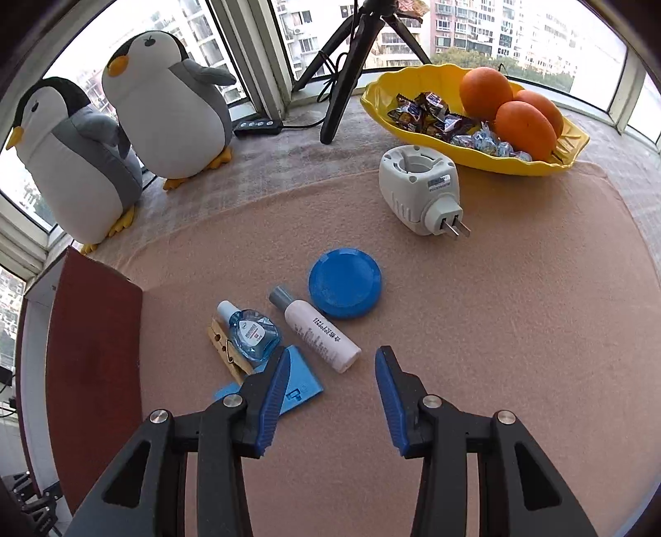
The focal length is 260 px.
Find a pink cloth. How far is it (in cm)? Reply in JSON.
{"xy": [517, 331], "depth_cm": 14.9}
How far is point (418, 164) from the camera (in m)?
0.17
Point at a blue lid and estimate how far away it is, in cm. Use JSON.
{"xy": [345, 283], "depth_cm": 17.0}
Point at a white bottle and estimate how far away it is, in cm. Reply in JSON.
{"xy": [316, 329], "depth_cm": 15.5}
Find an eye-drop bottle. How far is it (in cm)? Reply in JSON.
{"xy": [248, 333], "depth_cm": 16.3}
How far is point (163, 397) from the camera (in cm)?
17.0
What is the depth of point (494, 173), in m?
0.20
